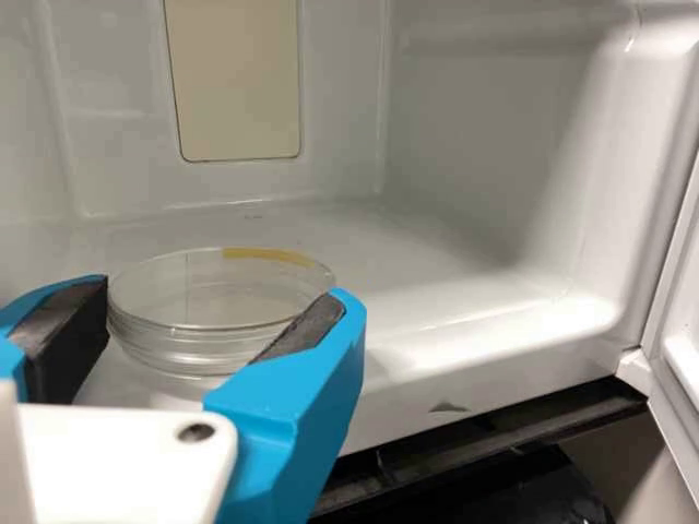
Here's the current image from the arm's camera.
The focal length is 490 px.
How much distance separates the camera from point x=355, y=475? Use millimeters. Estimated at 211 millimeters.
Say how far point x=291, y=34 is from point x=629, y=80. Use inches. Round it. About 9 inches.
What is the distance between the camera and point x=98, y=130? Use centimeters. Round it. That's 36 centimeters.
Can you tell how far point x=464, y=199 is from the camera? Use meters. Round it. Its depth is about 0.34 meters.
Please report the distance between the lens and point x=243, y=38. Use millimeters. Its depth is about 352 millimeters.
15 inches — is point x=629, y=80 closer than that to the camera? yes
